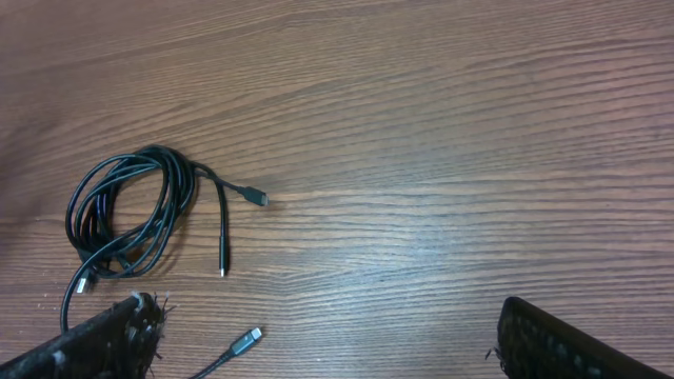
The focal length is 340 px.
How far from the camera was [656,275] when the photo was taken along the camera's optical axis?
0.244 meters

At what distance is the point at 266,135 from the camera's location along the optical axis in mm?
350

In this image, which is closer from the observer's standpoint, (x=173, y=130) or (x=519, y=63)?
(x=519, y=63)

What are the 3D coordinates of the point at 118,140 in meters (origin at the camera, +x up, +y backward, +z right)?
(0.054, -0.389, -0.247)

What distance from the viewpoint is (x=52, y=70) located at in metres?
0.454

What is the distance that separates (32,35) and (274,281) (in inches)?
20.60

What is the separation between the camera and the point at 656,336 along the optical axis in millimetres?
233

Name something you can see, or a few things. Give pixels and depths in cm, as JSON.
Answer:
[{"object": "coil", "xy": [127, 211], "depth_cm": 35.4}, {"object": "silver-tipped plug", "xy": [248, 337], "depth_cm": 28.5}]

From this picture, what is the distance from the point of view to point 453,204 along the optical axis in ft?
0.950

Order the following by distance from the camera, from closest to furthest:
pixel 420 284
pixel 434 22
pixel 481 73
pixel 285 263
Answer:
pixel 420 284 → pixel 285 263 → pixel 481 73 → pixel 434 22

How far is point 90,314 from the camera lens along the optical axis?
0.324 metres

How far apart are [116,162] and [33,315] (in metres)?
0.170

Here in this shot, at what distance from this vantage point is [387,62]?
1.147 ft

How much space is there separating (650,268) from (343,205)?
234 mm

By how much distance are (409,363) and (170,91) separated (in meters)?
0.377

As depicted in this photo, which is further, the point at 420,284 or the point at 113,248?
the point at 113,248

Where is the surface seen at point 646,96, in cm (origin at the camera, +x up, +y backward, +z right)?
(7.8, -28.6, 26.4)

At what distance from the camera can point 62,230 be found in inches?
14.30
